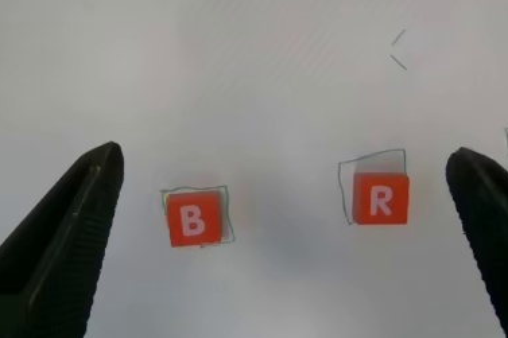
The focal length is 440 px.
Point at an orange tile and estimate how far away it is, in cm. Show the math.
Pixel: (380, 198)
Edge pixels: (353, 198), (408, 198)
Apparent span = 408 - 353 = 55 px
Real span: about 3.3 cm
Depth = focal length * real span / apparent span = 440 * 3.3 / 55 = 26.4 cm
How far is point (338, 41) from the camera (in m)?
0.257
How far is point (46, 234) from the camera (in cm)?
8.9
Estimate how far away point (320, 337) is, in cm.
28.3
